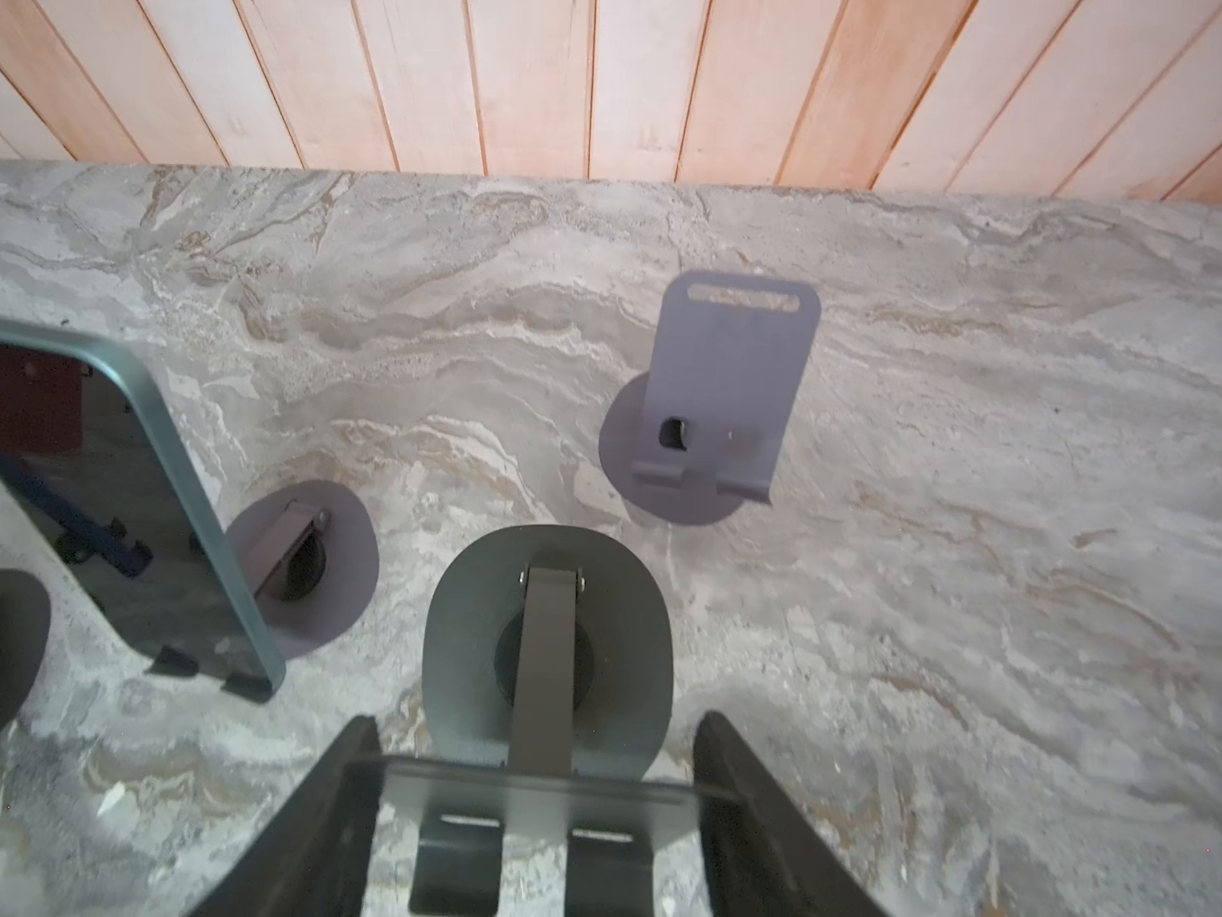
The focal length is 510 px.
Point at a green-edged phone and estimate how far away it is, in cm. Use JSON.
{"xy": [98, 490], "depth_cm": 14.9}
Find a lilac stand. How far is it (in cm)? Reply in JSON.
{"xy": [732, 372], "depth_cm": 20.4}
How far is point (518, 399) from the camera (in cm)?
29.2
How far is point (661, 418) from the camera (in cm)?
21.5
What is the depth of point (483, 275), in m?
0.330
